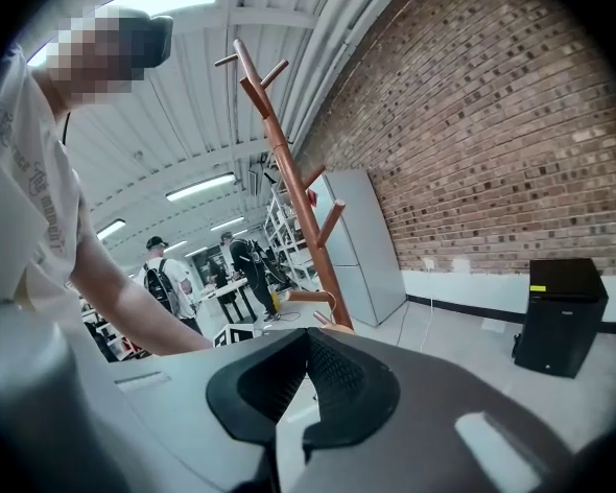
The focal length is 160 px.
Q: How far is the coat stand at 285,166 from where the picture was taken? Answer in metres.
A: 0.278 metres
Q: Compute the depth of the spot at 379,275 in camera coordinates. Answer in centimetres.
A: 138.7 centimetres
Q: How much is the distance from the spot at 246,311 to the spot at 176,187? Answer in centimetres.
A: 294.8 centimetres
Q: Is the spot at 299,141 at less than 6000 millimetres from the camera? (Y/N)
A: Y
